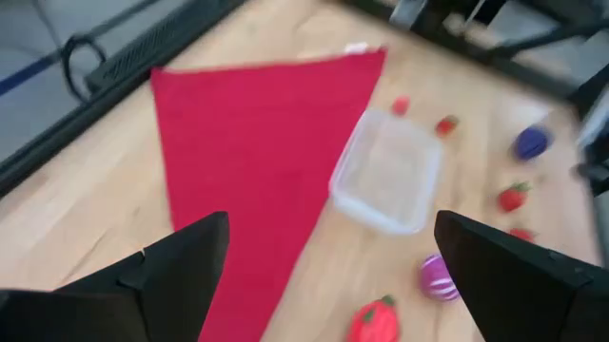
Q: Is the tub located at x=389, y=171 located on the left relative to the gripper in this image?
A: No
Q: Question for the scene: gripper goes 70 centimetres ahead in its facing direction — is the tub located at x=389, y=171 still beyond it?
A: No
